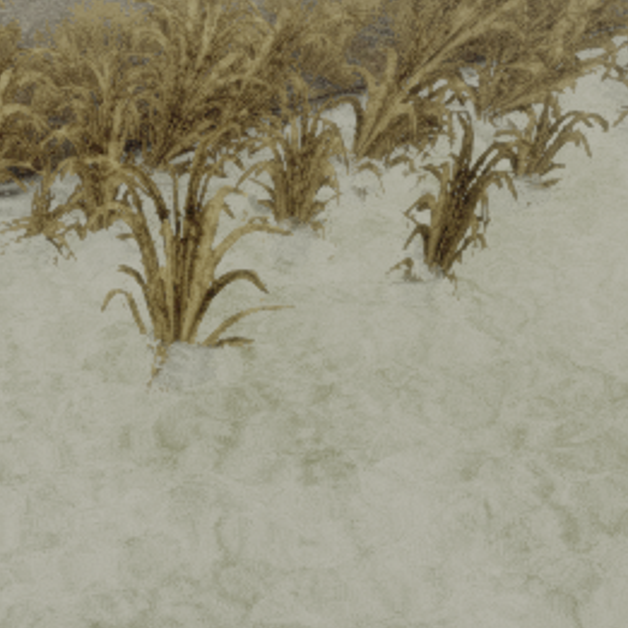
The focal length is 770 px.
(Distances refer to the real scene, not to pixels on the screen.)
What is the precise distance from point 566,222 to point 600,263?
0.55 m

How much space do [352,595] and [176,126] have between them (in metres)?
3.29

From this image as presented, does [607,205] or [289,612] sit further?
[607,205]

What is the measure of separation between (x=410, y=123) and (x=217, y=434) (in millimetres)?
2820

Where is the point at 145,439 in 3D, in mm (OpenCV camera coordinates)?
(-1085, 794, 4741)

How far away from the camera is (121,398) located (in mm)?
4946

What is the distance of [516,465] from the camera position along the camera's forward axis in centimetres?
506

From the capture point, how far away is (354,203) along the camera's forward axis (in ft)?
22.4

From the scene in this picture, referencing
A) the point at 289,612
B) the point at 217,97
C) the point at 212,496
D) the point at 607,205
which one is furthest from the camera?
the point at 607,205

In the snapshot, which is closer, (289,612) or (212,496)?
(289,612)

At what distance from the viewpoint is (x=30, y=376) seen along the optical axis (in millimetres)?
4946

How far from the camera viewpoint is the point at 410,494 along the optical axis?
477 centimetres

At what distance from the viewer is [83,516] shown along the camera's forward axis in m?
4.27

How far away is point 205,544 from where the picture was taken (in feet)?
14.1

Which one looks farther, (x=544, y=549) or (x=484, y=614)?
(x=544, y=549)

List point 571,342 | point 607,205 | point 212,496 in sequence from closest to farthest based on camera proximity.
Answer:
point 212,496
point 571,342
point 607,205

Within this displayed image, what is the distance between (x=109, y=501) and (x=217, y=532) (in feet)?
2.17

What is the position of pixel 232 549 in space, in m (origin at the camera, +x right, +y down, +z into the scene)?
(-0.49, 1.33, 4.30)

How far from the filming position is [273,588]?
164 inches

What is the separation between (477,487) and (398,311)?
156cm

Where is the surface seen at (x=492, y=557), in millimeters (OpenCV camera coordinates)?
(962, 1379, 4554)

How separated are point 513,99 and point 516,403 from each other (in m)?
2.97

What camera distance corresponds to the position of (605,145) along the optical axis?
26.9 feet
